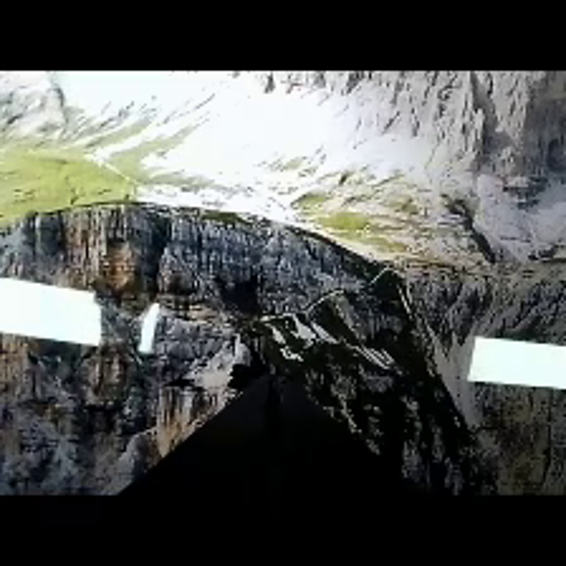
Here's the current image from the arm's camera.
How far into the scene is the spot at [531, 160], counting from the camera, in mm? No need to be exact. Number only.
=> 454
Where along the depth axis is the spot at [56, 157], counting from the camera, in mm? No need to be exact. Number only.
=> 393
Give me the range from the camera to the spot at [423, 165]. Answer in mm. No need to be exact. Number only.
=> 439
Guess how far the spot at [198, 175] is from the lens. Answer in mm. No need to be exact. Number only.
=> 411
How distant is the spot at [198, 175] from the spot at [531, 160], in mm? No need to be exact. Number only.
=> 249
